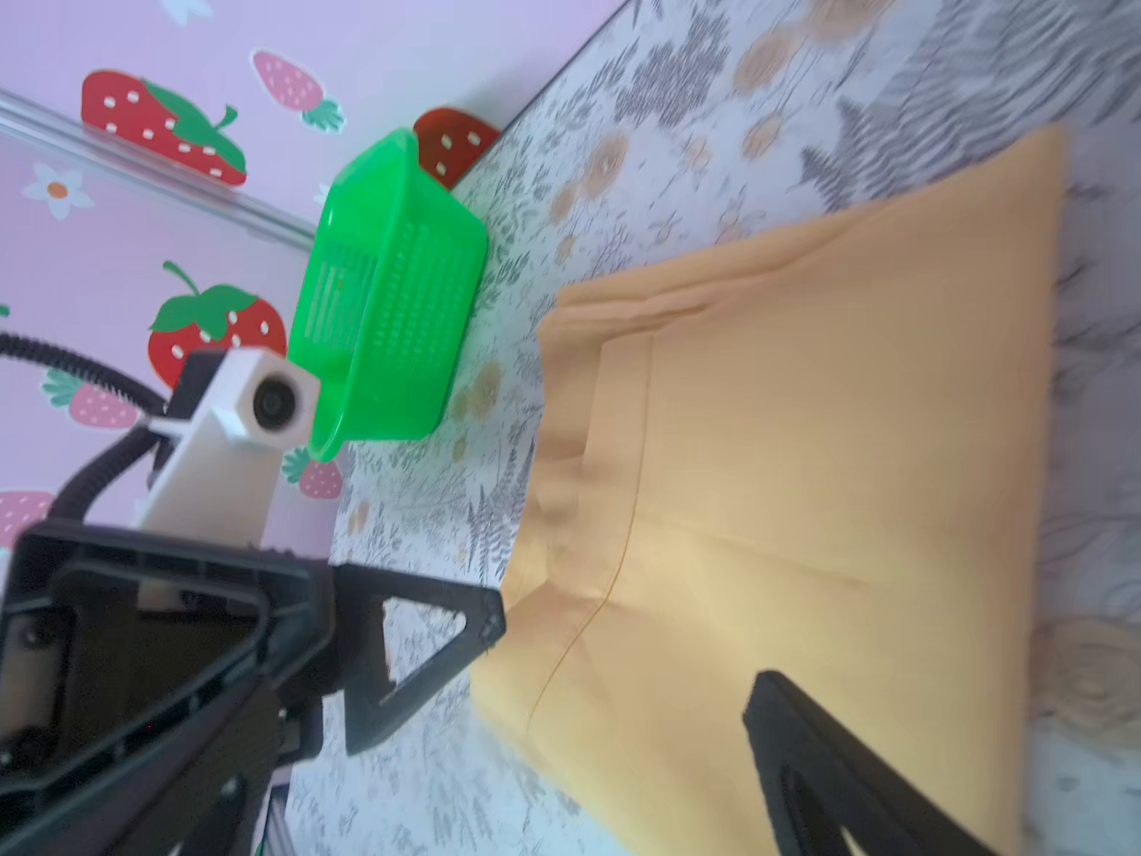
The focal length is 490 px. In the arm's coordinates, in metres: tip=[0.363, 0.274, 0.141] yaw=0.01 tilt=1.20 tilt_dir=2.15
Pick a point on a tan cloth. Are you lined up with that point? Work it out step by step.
Tan cloth: at (791, 467)
Where the gripper would land if lowered straight down: (833, 695)
Offset right in the picture: about 0.014 m, after correcting for the viewing angle (in raw pixels, the point is left of the landing spot)
Offset up in the picture: about 0.066 m
Picture right, in the arm's axes = (cos(yaw), sin(yaw)) = (cos(0.01), sin(0.01)) = (1.000, 0.010)
Picture up, in the arm's axes = (-sin(yaw), cos(yaw)) = (-0.010, 1.000)
Move = offset right * picture right + offset up * picture up = 0.014 * (1.000, 0.010) + 0.066 * (-0.010, 1.000) = (0.013, 0.066) m
Goal = tip + move = (0.363, 0.274) + (0.013, 0.066) = (0.376, 0.340) m
Distance to move = sqrt(0.013^2 + 0.066^2) = 0.067 m
Lined up (within 0.02 m)? 0.067 >= 0.02, so no
